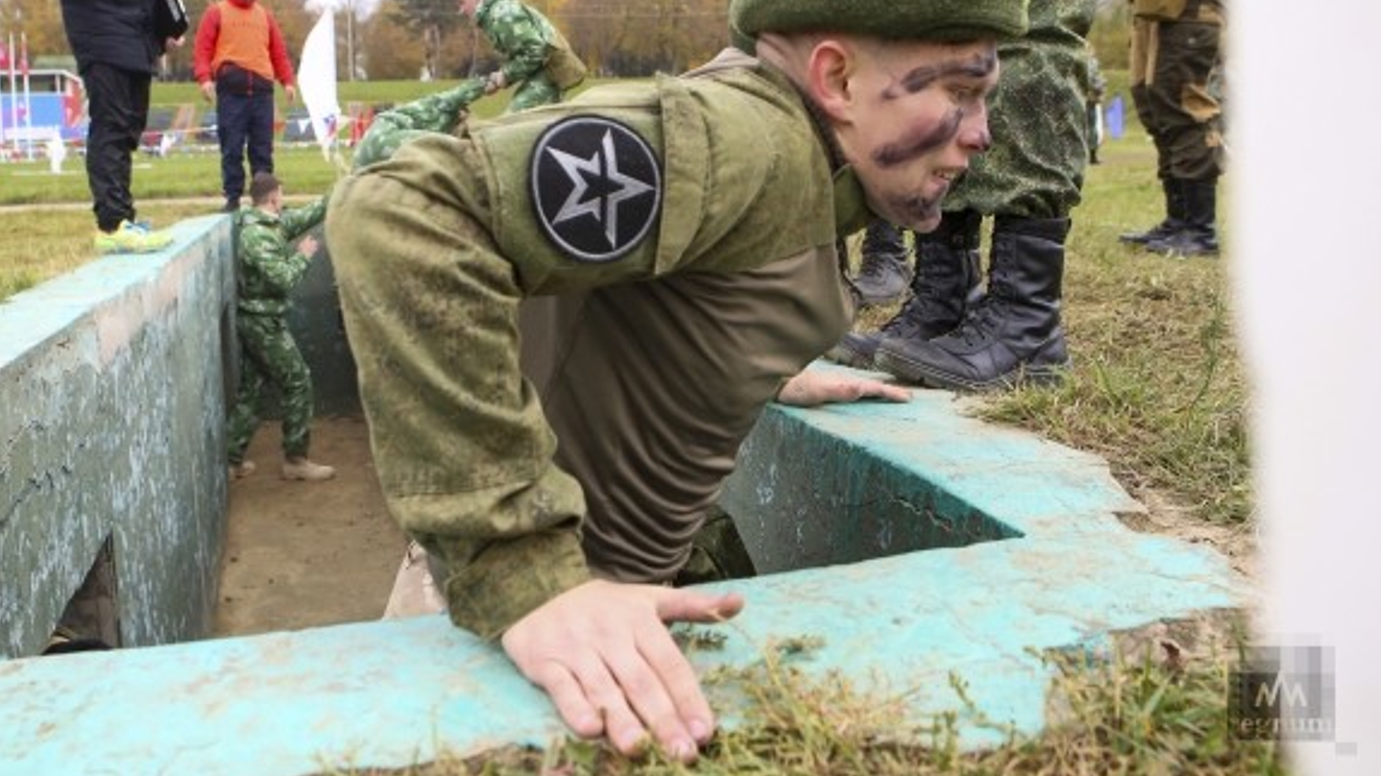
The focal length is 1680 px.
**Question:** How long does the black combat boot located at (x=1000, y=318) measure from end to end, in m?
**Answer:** Probably 0.31 m.

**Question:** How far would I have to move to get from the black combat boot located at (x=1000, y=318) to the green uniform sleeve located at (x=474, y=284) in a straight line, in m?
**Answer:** The distance is about 1.15 m.

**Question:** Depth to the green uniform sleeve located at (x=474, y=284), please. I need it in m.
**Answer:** Close to 1.55 m.

